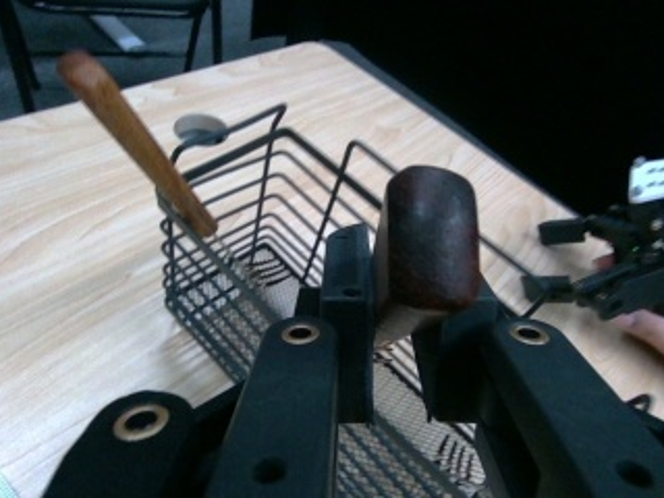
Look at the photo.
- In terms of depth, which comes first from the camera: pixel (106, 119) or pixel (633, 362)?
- Pixel (106, 119).
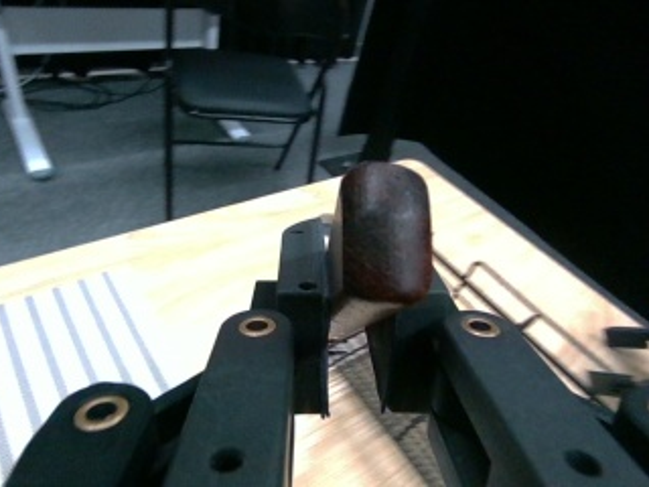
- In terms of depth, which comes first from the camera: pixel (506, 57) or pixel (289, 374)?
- Pixel (289, 374).
